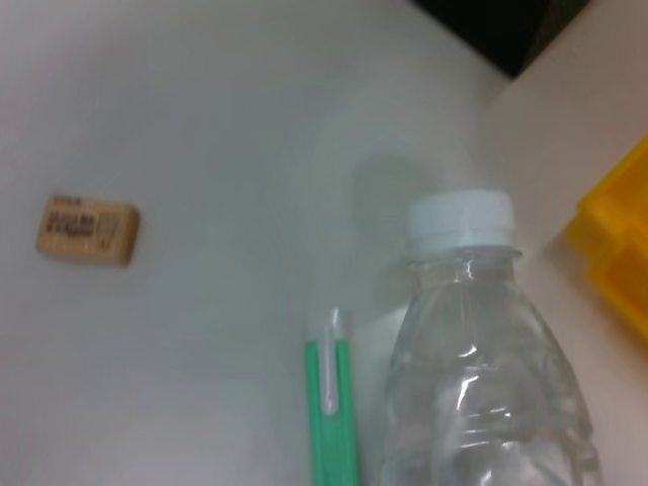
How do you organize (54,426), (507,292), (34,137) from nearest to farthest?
1. (507,292)
2. (54,426)
3. (34,137)

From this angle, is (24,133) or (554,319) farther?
(24,133)

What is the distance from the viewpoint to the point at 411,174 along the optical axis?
0.787 ft

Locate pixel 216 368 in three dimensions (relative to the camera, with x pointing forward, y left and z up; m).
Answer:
(0.223, 0.042, -0.045)

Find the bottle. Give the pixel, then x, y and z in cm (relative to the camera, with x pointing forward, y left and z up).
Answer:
(486, 405), at (17.9, -4.5, -4.7)

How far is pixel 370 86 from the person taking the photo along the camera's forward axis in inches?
9.88

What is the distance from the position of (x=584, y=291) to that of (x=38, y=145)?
219 mm

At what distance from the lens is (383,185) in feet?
0.78

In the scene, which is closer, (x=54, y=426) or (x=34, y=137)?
(x=54, y=426)

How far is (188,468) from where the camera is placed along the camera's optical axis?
0.701ft

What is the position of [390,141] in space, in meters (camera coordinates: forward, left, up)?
(0.244, -0.024, 0.041)

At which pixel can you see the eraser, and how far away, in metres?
[87,230], 0.228 metres

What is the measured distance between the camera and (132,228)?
23.3cm

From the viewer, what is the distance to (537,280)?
0.23 meters

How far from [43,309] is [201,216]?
0.07 metres

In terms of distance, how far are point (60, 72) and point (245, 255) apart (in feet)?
0.37

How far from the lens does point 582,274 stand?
0.23 metres

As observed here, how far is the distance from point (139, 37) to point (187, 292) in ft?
0.37

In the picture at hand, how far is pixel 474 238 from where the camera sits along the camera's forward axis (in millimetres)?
187
